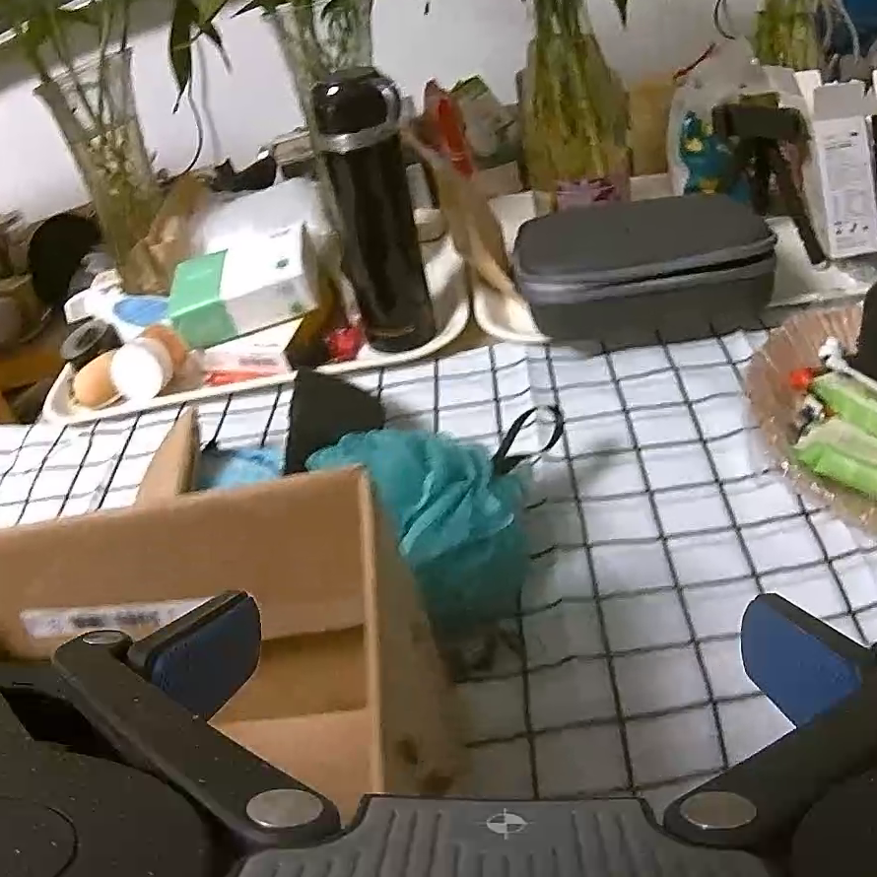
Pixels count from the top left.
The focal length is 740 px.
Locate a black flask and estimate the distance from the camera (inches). x=372, y=220, 22.0 in
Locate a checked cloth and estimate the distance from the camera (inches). x=663, y=525, 17.4 in
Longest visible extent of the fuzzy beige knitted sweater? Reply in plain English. I'd need a view that shows the fuzzy beige knitted sweater, and this one doesn't.
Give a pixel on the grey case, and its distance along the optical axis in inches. x=643, y=264, 20.8 in
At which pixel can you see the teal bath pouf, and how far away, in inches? x=461, y=501, 14.9 in
